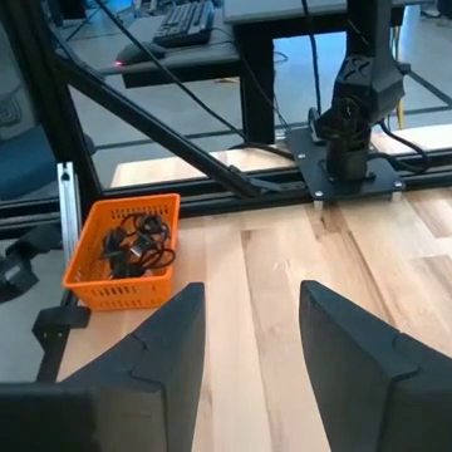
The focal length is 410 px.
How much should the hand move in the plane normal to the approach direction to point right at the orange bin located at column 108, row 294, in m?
0.125 meters left; 0.158 meters down
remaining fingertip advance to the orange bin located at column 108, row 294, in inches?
10.9 inches
